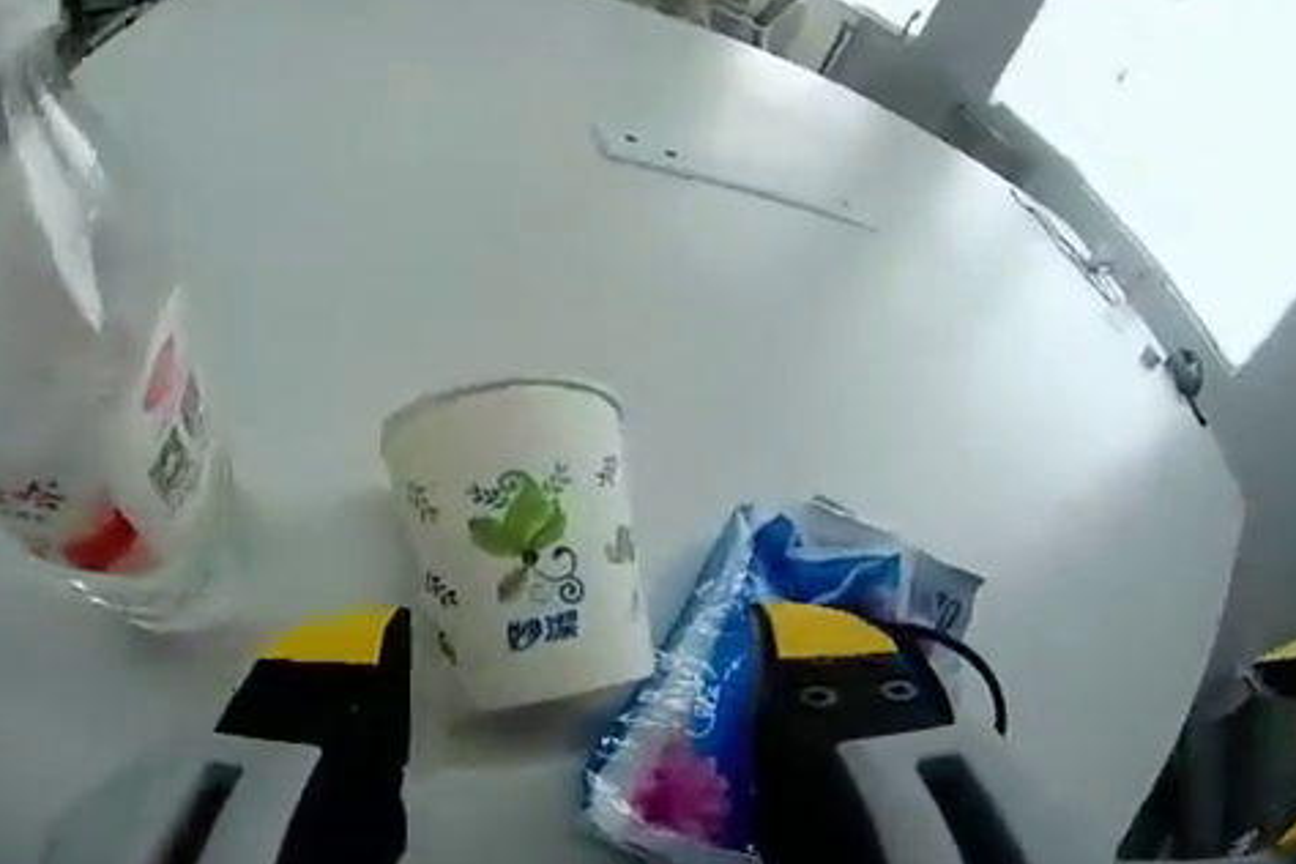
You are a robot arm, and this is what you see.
Which of the bottle at (105, 406) or the blue packet at (668, 772) is the shorter distance from the camera?
Options: the bottle | the blue packet
Answer: the bottle
What depth would a depth sensor at the camera report for the paper cup at (512, 479)?
Options: 6.6 cm | 3.2 cm | 27.3 cm | 13.4 cm
Answer: 13.4 cm
Grasp planning: width of the paper cup at (512, 479)?
Options: 10.6 cm | 5.4 cm | 20.5 cm | 39.8 cm
Answer: 5.4 cm
